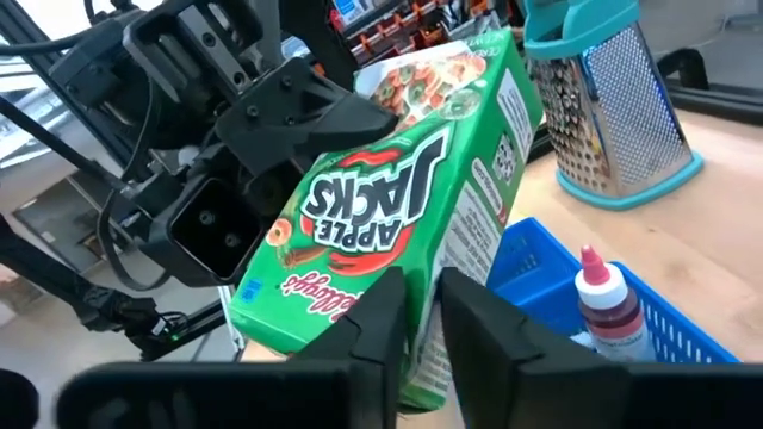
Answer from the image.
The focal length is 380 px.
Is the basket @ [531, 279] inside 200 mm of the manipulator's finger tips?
No
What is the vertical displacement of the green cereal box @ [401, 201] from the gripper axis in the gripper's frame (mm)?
Up by 16 mm
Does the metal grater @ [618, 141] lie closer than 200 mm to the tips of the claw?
No
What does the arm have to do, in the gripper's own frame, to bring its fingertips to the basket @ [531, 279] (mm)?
Right by 144 mm, down by 148 mm and forward by 257 mm
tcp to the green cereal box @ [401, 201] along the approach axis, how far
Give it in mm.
22 mm
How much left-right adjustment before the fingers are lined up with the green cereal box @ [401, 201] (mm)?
Left by 5 mm
